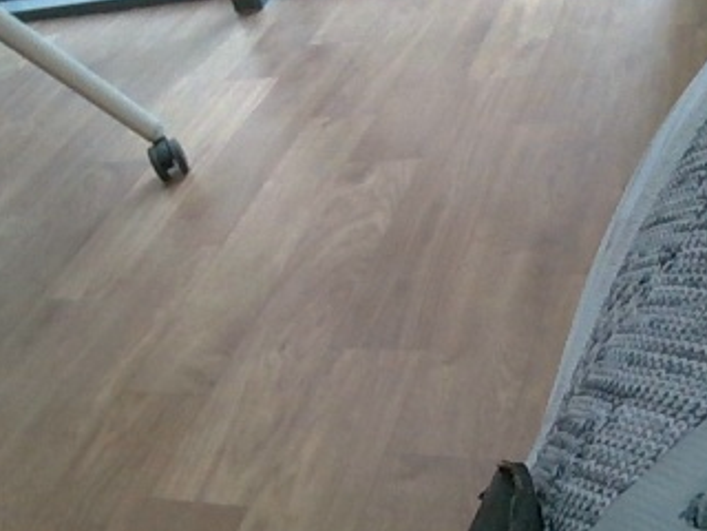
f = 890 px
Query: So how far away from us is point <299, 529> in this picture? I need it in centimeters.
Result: 72.8 cm
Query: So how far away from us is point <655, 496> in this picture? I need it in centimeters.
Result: 7.5 cm
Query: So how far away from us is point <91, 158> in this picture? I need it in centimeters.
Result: 149.3 cm
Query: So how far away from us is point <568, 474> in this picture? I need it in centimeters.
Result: 8.5 cm
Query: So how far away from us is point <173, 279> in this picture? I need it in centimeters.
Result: 110.1 cm
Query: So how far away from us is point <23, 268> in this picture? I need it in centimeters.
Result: 125.9 cm
